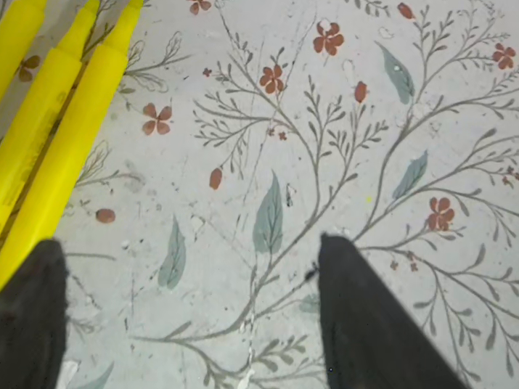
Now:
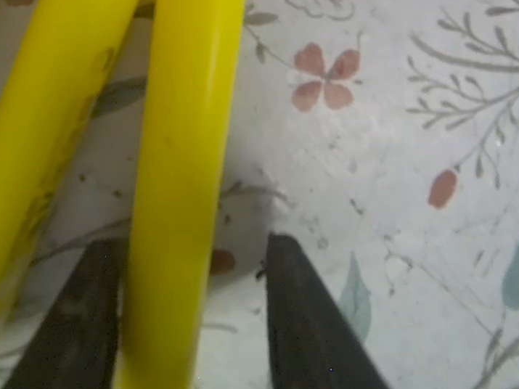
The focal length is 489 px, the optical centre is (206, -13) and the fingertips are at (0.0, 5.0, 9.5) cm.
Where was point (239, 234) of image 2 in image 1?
[117, 200]
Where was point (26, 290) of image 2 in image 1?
[8, 230]
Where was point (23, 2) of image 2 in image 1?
[27, 80]
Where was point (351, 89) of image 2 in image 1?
[169, 125]
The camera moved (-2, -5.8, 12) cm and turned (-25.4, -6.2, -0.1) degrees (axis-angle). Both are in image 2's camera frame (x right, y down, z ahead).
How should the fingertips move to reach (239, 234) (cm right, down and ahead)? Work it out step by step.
Match in image 1: (117, 200)
Lens distortion: small
Without the rotation = (117, 200) rotated by (25.4, 6.2, 0.1) degrees = (176, -30)
Shift in y = -30 - 234 = -264 px
Pixels from centre = -30 - (-13) = -17 px
Depth = (focal length * move down - pixels from centre * move ahead) / shift = (489 * (-5.8) - (-17) * 12) / (-264) = (-2836.2 - (-204)) / (-264) = -2632.2 / (-264) = 10.0 cm
Right of the camera ~ 0.7 cm
Down from the camera ~ 4.8 cm
From the fingertips = (right, down, depth) - fingertips = (0.7, 4.8, 10.0) - (0.0, 5.0, 9.5) = (0.7, -0.2, 0.5) cm
Between the fingers? maybe
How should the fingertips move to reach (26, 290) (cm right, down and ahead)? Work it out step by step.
Match in image 1: (8, 230)
Lens distortion: small
Without the rotation = (8, 230) rotated by (25.4, 6.2, 0.1) degrees = (84, -8)
Shift in y = -8 - 290 = -298 px
Pixels from centre = -8 - (-13) = 5 px
Depth = (focal length * move down - pixels from centre * move ahead) / shift = (489 * (-5.8) - 5 * 12) / (-298) = (-2836.2 - 60) / (-298) = -2896.2 / (-298) = 9.7 cm
Right of the camera ~ -3.6 cm
Down from the camera ~ 5.7 cm
From the fingertips = (right, down, depth) - fingertips = (-3.6, 5.7, 9.7) - (0.0, 5.0, 9.5) = (-3.6, 0.7, 0.2) cm
Between the fingers? maybe
